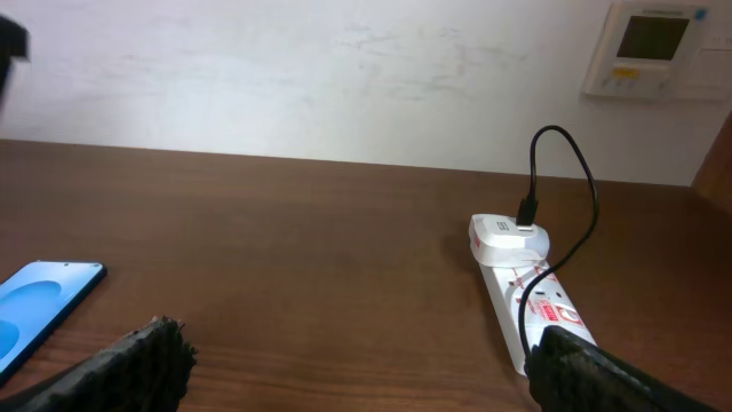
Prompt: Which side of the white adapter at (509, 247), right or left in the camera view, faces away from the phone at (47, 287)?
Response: Right.

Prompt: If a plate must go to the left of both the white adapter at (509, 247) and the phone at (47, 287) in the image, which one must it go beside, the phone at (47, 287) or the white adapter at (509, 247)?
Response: The phone.

